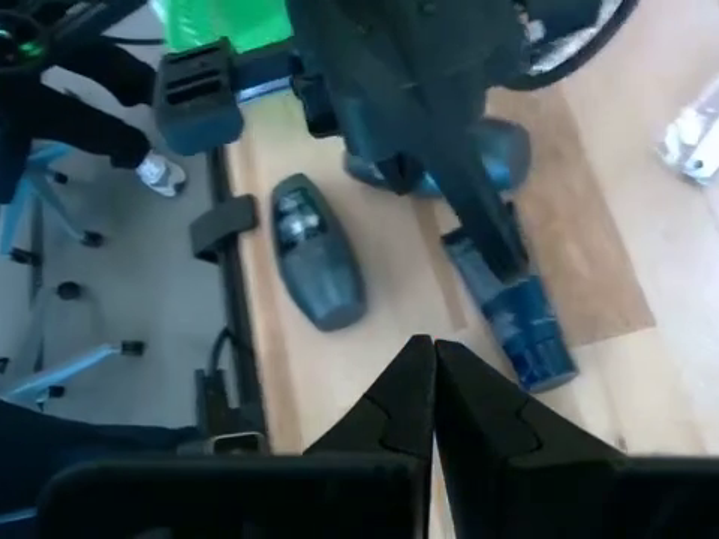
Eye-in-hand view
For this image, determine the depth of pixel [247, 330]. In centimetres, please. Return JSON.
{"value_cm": 33.4}
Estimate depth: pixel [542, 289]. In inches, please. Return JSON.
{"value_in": 9.6}
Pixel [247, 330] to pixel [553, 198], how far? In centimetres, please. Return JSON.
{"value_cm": 21.2}
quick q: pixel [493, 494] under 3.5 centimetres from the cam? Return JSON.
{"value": false}
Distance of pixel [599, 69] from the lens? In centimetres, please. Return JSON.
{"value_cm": 26.6}
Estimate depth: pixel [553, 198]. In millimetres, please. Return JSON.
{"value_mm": 262}
